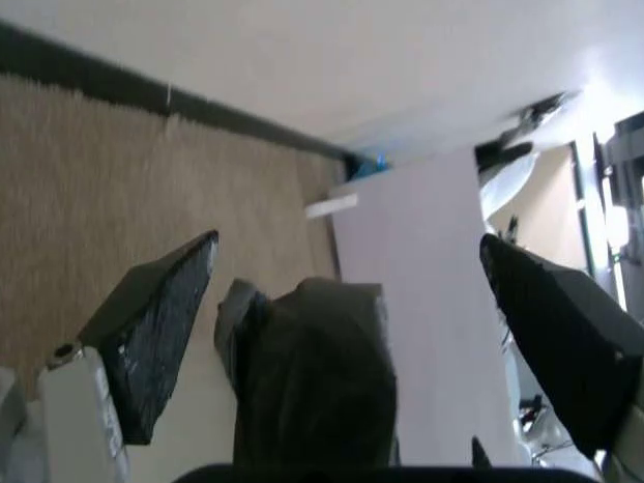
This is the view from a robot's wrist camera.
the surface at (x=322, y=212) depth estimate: 36.8 inches
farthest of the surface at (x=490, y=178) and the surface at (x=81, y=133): the surface at (x=490, y=178)
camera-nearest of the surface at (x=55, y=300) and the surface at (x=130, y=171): the surface at (x=55, y=300)
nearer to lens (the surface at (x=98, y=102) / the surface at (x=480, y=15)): the surface at (x=98, y=102)
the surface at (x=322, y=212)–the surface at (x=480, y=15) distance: 21.6 inches
